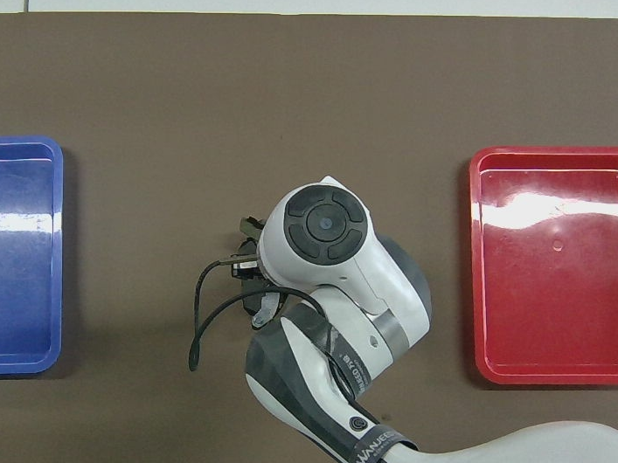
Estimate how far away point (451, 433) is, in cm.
83.7
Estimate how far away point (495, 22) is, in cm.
90.1
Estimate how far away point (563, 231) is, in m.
0.86
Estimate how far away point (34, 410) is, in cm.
83.7
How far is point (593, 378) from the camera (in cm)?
81.2
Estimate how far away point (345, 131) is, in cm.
88.3
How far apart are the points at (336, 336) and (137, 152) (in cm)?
50.9
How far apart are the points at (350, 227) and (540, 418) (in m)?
0.53
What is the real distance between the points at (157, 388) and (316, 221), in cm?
46.0
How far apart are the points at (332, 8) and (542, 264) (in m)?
0.49
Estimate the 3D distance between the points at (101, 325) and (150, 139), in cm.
28.0
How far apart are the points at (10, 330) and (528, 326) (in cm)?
73.2
